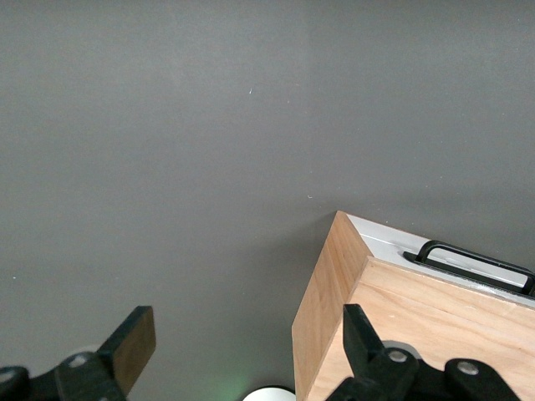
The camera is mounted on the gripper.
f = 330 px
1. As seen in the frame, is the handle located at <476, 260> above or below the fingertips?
Above.
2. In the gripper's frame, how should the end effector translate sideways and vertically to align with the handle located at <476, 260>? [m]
0.309 m right, 0.045 m down.
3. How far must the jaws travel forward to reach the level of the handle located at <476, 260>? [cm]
29.8 cm.
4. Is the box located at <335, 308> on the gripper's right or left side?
Right.
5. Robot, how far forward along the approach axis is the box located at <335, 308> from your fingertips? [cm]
25.9 cm.
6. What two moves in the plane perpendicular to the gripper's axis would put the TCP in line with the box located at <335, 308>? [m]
0.097 m right, 0.100 m down.
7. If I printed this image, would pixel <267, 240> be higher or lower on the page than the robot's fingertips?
Higher.
